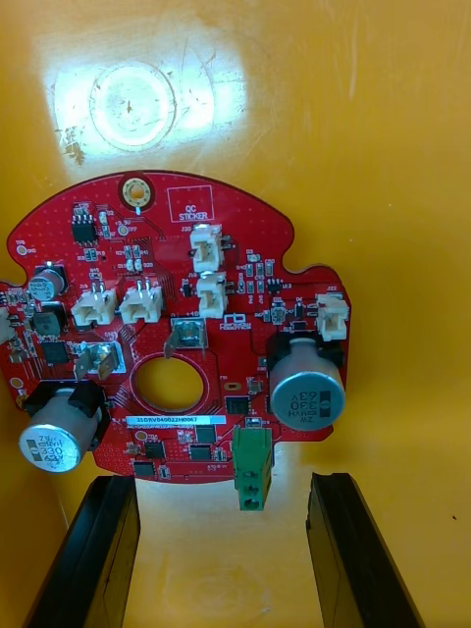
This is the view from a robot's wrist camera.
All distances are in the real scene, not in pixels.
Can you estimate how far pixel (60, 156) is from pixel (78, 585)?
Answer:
9.4 cm.
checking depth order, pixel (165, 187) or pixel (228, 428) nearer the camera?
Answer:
Pixel (165, 187).
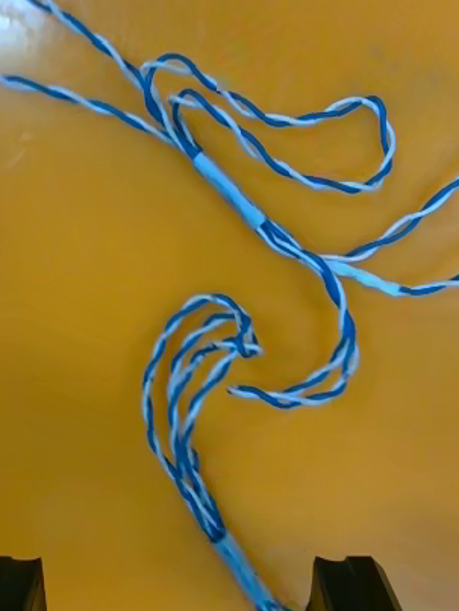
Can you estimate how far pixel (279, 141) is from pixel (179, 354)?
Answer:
5.3 cm.
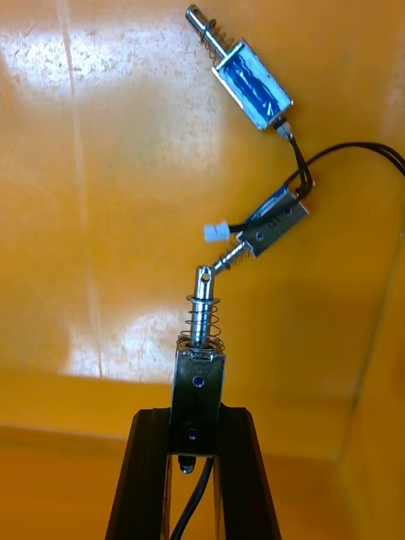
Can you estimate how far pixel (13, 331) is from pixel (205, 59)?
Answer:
18.0 cm.
